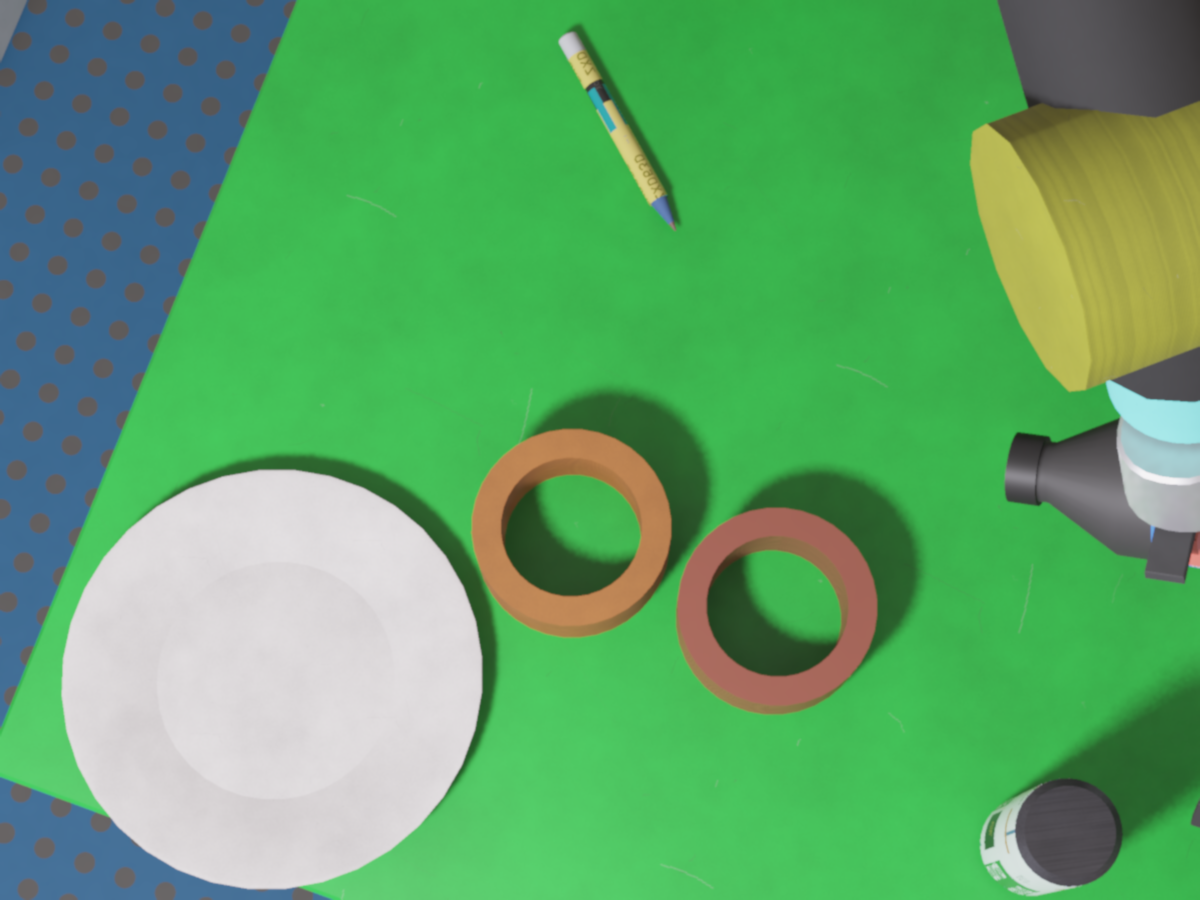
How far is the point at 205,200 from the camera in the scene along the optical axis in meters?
2.398

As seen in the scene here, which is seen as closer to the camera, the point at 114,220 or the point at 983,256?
the point at 983,256

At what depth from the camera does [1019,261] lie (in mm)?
904

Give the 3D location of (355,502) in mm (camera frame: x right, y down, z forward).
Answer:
(-135, 29, 1423)

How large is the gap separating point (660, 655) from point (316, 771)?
7.80 inches

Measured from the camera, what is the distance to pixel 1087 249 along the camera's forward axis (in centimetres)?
84.3

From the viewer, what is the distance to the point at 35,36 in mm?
2432

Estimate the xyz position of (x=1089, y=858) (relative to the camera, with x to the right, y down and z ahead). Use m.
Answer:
(0.240, 0.200, 1.266)

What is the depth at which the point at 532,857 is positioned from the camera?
55.17 inches

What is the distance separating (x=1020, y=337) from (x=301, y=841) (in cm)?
48.8

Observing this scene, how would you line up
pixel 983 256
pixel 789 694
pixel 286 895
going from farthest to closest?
1. pixel 286 895
2. pixel 983 256
3. pixel 789 694

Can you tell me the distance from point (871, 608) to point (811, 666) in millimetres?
61

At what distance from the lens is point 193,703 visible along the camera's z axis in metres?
1.416

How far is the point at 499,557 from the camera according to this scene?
4.548 feet

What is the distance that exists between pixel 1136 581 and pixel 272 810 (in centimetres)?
49.0

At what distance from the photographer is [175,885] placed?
7.451 feet

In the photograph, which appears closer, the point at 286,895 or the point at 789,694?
the point at 789,694
